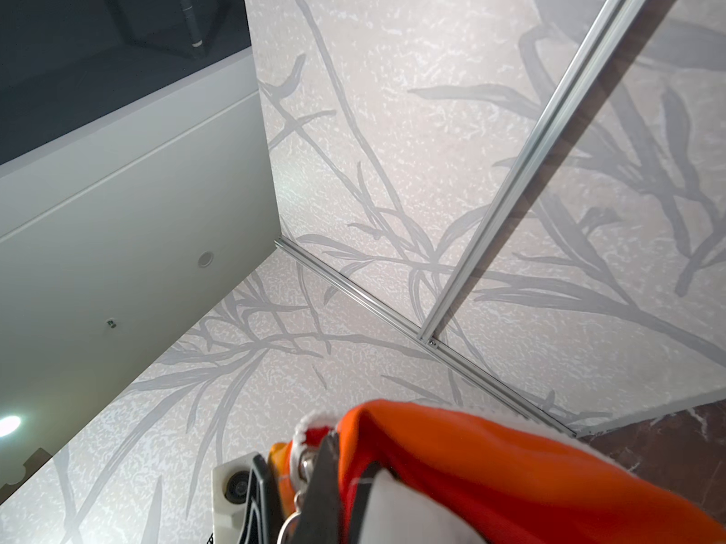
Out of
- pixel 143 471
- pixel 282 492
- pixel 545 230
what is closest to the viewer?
pixel 282 492

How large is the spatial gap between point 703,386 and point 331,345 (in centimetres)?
71.1

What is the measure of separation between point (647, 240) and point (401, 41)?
0.42 meters

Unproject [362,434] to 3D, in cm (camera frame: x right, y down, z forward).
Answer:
(-0.1, 4.4, 8.9)

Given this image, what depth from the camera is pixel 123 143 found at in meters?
1.44

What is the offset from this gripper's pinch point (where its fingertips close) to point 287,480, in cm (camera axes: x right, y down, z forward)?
(-1.8, 1.7, 1.1)

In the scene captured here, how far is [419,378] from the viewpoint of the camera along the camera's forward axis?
2.750 ft

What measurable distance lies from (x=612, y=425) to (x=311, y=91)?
2.873 feet

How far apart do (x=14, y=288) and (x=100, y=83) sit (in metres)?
1.11

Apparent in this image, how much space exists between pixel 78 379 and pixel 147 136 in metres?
1.51

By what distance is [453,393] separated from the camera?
82.5cm

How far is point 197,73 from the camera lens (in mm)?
1692

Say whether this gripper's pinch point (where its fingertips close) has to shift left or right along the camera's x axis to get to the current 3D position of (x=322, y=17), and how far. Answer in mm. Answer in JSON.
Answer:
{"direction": "left", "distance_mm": 58}

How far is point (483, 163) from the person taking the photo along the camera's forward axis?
1.646 ft

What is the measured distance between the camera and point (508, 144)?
1.523ft

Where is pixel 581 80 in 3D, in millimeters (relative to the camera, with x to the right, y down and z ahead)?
(232, -192, 350)

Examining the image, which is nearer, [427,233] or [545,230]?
[545,230]

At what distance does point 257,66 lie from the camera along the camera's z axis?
0.62m

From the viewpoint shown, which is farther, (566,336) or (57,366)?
(57,366)

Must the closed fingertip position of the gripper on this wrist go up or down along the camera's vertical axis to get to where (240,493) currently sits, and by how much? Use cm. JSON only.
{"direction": "down", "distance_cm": 7.6}

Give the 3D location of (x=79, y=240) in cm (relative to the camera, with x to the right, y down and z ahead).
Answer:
(-144.8, -15.3, 145.7)

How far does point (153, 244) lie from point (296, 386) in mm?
1607

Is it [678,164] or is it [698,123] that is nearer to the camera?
[698,123]

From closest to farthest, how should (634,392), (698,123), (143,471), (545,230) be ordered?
(698,123)
(545,230)
(634,392)
(143,471)

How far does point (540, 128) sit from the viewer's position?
15.37 inches

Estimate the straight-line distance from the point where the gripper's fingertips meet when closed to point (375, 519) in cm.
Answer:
3.4

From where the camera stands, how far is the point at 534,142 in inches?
15.93
